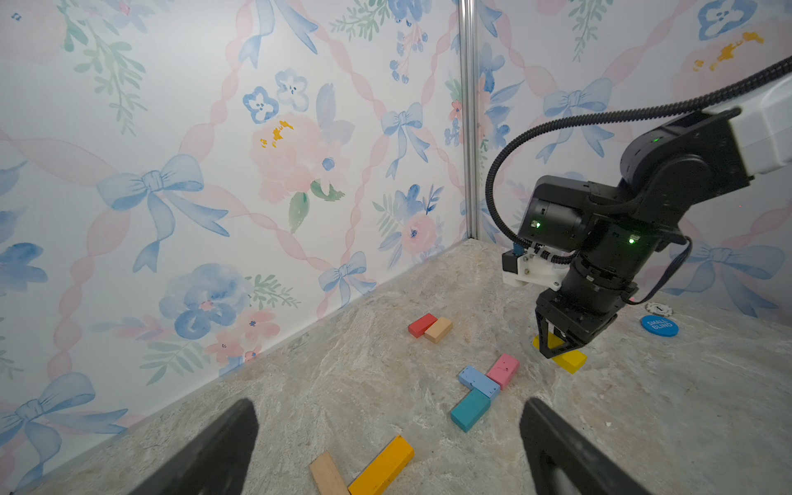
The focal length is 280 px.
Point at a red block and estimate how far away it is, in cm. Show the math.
Position in the image: (504, 370)
Edges: (495, 381), (514, 357)
Apparent size = sqrt((514 - 495)^2 + (381 - 357)^2) = 31 px
Physical size ≈ 5.4 cm
Distance from the camera = focal length * physical size / apparent size = 280 * 5.4 / 31 = 48.8 cm
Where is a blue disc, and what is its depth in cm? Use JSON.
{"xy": [658, 325], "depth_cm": 50.0}
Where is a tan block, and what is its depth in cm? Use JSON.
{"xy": [441, 327], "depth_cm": 57.4}
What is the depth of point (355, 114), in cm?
66.4
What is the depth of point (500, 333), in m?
0.552
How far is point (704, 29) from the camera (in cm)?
46.0
